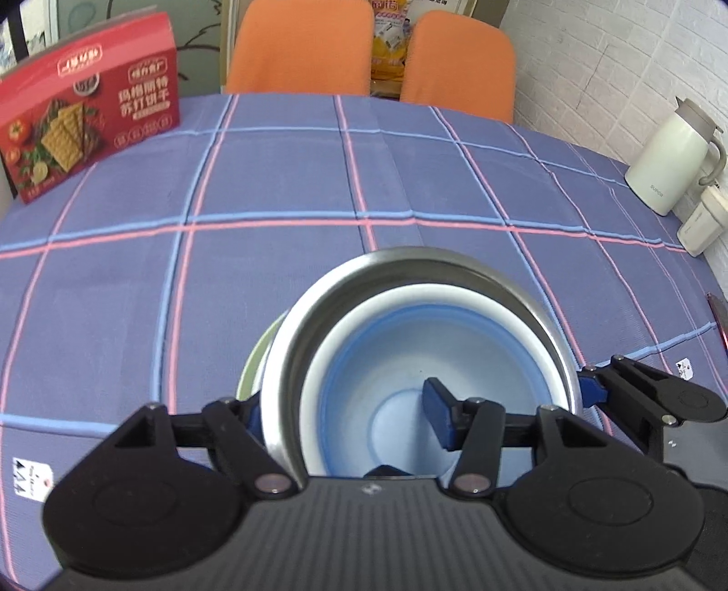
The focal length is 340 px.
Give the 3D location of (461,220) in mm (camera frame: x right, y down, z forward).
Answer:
(82, -78, 311)

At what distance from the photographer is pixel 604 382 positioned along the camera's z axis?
0.457 ft

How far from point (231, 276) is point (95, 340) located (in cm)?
11.2

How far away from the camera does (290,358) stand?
10.8 centimetres

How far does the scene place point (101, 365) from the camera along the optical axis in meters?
0.16

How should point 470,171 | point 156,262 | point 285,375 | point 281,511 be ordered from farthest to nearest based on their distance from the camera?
point 470,171 > point 156,262 > point 285,375 > point 281,511

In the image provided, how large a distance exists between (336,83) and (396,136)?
50.1 centimetres

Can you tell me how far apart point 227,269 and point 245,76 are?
0.74 metres

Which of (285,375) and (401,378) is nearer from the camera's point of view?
(285,375)

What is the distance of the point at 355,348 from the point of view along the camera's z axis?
0.13 m

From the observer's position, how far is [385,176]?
0.33 meters

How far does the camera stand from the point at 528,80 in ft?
3.06

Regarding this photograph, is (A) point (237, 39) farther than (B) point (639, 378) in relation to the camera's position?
Yes

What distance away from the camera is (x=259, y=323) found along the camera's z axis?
0.681 ft

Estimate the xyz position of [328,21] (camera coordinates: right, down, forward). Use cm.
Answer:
(-11.4, -69.3, 61.5)

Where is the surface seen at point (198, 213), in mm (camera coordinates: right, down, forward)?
(-148, -74, 250)

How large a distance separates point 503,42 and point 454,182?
2.701 feet

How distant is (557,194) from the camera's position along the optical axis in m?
0.40

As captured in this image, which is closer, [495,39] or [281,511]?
[281,511]

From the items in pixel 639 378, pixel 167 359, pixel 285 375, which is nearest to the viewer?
pixel 285 375

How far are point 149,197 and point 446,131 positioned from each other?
0.38 metres

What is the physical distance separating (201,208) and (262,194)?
5.6 cm

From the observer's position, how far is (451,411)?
0.10 metres
